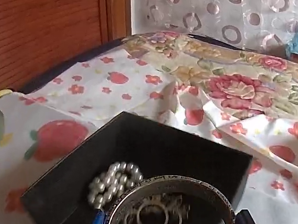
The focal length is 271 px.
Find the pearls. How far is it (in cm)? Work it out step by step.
Position in the image: (112, 182)
Edges: (87, 201), (137, 166)
Span in the image = sqrt((137 - 87)**2 + (201 - 166)**2) = 61 px
Actual span ~ 5.4 cm
Depth = focal length * actual span / span in the image = 271 * 5.4 / 61 = 24.0 cm
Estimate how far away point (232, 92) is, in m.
0.97
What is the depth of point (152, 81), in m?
0.99
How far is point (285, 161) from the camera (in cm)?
67.0
